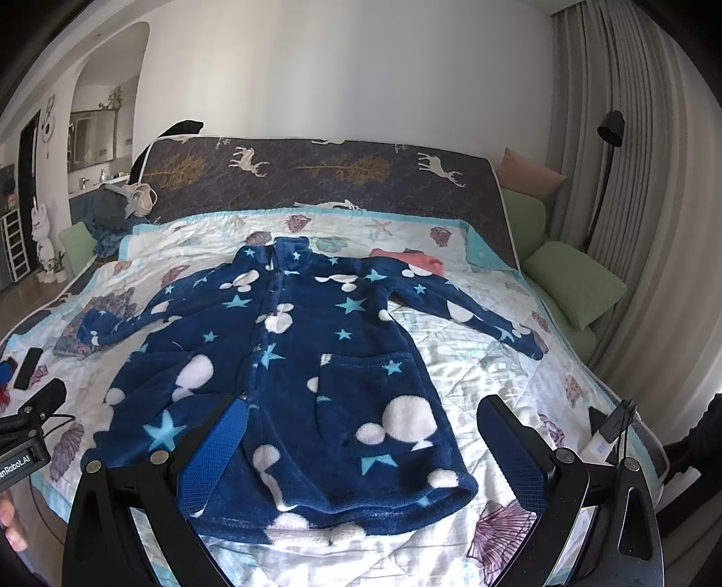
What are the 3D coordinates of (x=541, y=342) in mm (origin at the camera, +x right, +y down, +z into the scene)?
(456, 71, 607)

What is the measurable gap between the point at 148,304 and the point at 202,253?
15.13 inches

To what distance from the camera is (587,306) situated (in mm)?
811

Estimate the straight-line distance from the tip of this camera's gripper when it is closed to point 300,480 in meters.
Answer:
0.146

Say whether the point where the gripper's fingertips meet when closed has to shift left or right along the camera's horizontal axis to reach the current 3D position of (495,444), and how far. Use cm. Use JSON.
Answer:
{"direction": "right", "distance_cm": 4.7}

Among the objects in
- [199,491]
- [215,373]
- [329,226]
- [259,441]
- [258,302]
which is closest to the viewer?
[199,491]

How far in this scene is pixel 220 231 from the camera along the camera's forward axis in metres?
0.943

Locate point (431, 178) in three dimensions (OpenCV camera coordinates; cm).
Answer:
(32.6, -65.6, 119.7)

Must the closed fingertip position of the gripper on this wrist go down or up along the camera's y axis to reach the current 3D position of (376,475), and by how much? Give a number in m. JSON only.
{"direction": "down", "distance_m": 0.117}

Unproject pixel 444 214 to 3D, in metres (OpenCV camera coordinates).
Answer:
(0.355, -0.443, 1.137)

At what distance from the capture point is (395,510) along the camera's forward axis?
0.208 m

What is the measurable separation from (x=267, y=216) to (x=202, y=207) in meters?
0.384

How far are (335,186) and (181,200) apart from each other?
758 millimetres

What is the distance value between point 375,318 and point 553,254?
1.136 meters

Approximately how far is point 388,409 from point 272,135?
1530mm

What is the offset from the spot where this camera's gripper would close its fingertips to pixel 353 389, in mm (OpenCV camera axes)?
(-13, 52, 194)

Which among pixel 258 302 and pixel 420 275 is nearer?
pixel 258 302

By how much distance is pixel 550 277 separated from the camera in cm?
102.0

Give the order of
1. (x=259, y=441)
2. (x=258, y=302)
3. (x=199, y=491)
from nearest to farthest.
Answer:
(x=199, y=491)
(x=259, y=441)
(x=258, y=302)

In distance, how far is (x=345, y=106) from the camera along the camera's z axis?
118.1cm

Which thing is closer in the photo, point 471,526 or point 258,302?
point 471,526

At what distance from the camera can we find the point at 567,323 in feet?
2.779

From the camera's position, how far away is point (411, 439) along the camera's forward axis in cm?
26.7

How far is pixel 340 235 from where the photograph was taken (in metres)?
0.976

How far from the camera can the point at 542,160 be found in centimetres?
129.4

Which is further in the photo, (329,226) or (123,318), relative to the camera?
(329,226)

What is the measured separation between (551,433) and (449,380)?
0.177 metres
